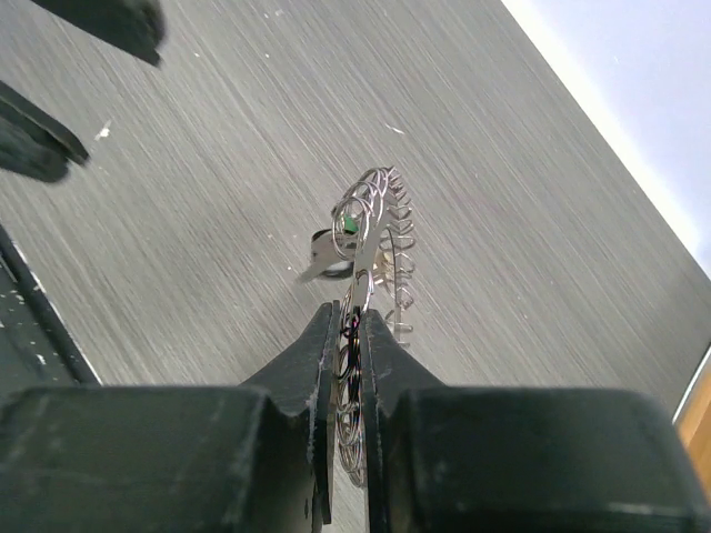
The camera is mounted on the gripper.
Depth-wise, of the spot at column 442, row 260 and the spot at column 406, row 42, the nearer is the spot at column 442, row 260.
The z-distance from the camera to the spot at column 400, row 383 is 0.08 m.
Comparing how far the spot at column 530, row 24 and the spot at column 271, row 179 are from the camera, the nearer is the spot at column 271, row 179.
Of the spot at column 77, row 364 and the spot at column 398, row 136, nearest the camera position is the spot at column 77, row 364.
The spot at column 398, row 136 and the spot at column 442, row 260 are 0.15 m apart.
